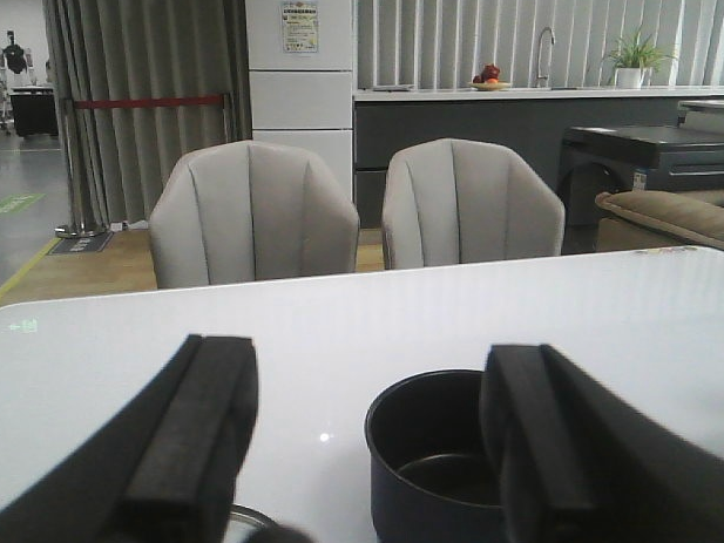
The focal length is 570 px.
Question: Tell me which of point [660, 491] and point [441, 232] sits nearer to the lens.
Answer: It's point [660, 491].

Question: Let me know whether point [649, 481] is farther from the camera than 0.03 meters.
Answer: yes

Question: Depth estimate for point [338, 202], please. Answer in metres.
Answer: I'd say 1.351 meters.

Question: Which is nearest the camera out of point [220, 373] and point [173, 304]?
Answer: Point [220, 373], by the look of it.

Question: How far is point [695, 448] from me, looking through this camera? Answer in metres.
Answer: Maybe 0.076 meters.

